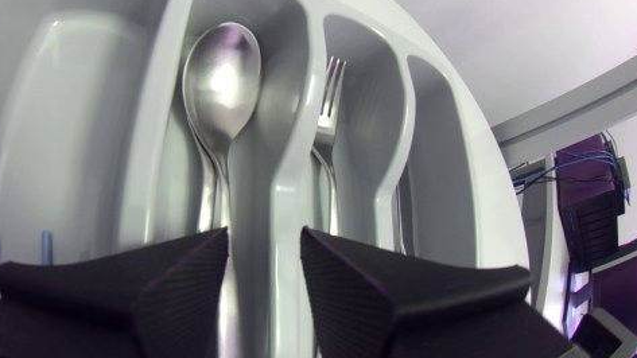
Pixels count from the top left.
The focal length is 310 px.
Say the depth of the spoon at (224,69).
13.6 cm
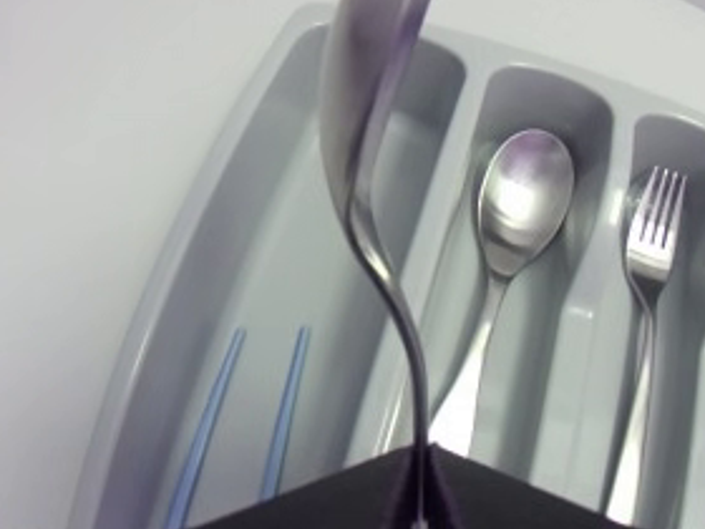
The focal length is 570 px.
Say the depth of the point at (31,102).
30.5 cm
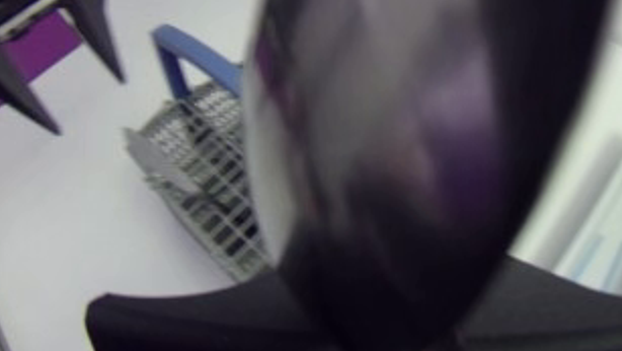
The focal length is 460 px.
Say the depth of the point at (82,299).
45.2 cm
